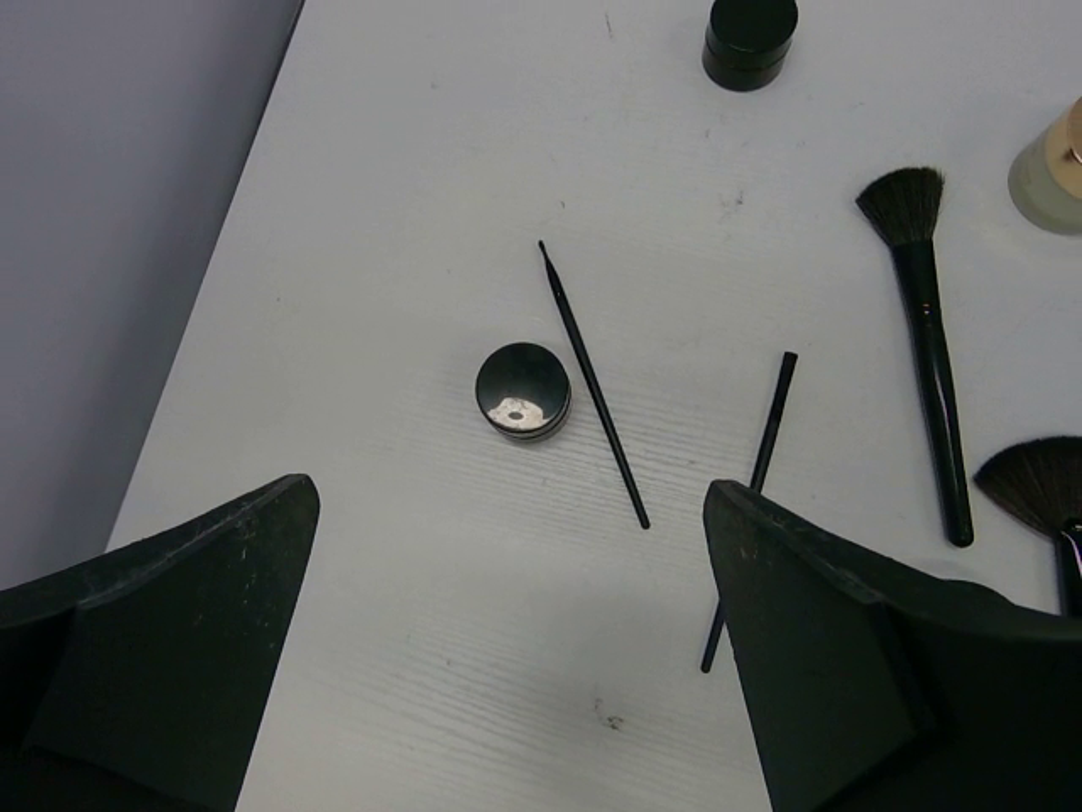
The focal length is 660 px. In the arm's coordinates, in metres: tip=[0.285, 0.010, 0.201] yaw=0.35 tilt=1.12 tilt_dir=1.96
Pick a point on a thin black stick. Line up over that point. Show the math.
Thin black stick: pixel (550, 269)
Going straight down, the gripper lands at: (555, 535)
Error right in the picture ≈ -0.002 m
Error up in the picture ≈ 0.141 m
Picture right, in the arm's axes = (cos(yaw), sin(yaw)) = (cos(0.35), sin(0.35)) = (0.939, 0.343)
Picture up, in the arm's axes = (-sin(yaw), cos(yaw)) = (-0.343, 0.939)
Move = error right × picture right + error up × picture up = -0.002 × (0.939, 0.343) + 0.141 × (-0.343, 0.939) = (-0.050, 0.132) m
Goal = tip + move = (0.285, 0.010) + (-0.050, 0.132) = (0.235, 0.142) m
Distance to move = √((-0.050)² + 0.132²) = 0.141 m
Lined up before moving (within 0.02 m)? 0.141 ≥ 0.02, so no
